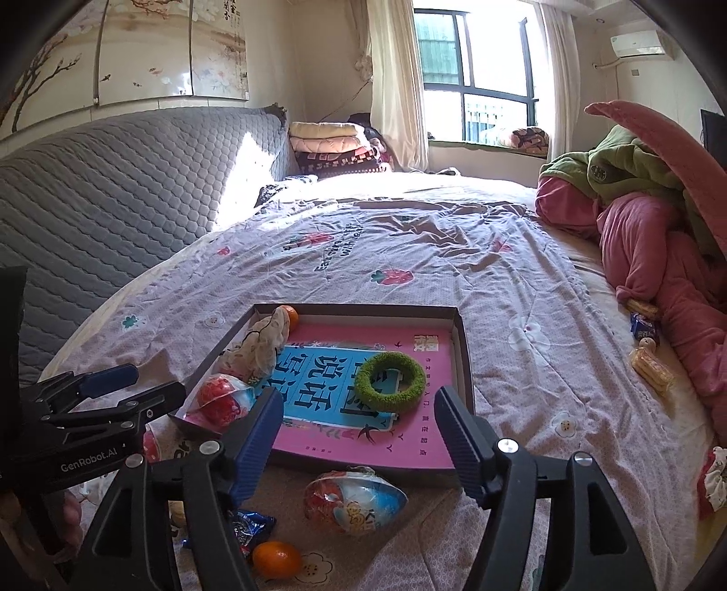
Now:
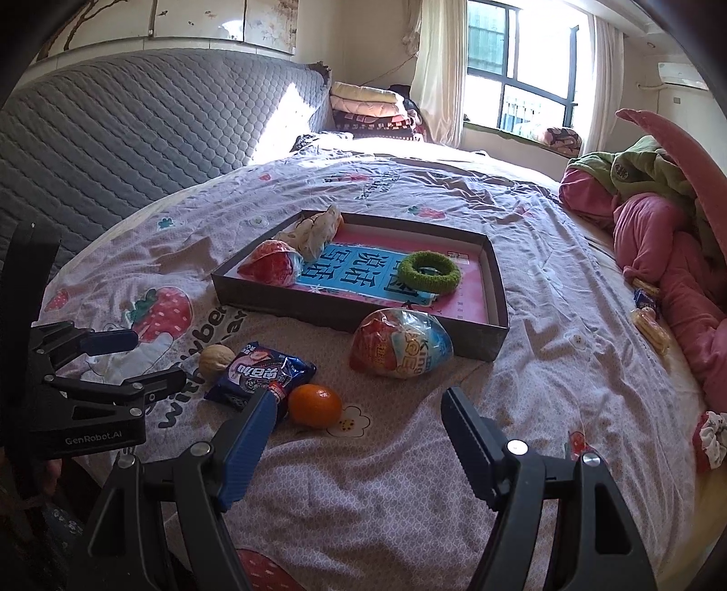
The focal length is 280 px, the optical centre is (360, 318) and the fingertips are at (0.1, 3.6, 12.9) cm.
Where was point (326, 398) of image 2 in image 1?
[284, 558]
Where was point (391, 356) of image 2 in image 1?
[337, 527]
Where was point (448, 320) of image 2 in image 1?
[401, 470]
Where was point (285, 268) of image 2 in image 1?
[231, 411]
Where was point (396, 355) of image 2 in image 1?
[342, 526]
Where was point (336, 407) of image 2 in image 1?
[296, 560]
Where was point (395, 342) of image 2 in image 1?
[338, 516]
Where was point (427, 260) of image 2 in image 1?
[387, 363]
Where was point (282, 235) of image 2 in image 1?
[229, 355]
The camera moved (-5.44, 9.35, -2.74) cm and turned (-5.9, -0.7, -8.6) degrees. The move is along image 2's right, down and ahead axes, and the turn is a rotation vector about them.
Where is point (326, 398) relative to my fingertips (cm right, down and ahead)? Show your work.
In image 1: (284, 558)
Lens distortion: too large to triangulate
Depth by eye ≈ 18.3 cm
Right of the camera ≈ -2.4 cm
Down from the camera ≈ 5.4 cm
From the fingertips = (right, down, depth) - fingertips = (-2.4, 5.4, 18.3) - (0.1, 3.6, 12.9) = (-2.5, 1.8, 5.4) cm
Between the fingers? no
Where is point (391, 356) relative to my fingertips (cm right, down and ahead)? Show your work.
In image 1: (337, 527)
Lens distortion: too large to triangulate
Depth by eye ≈ 19.0 cm
Right of the camera = (x - centre x) * depth / focal length = (391 - 360) * 19.0 / 280 = 2.1 cm
Down from the camera = (y - centre y) * depth / focal length = (356 - 318) * 19.0 / 280 = 2.6 cm
From the fingertips = (right, down, depth) - fingertips = (2.1, 2.6, 19.0) - (0.1, 3.6, 12.9) = (2.0, -1.0, 6.1) cm
Between the fingers? no
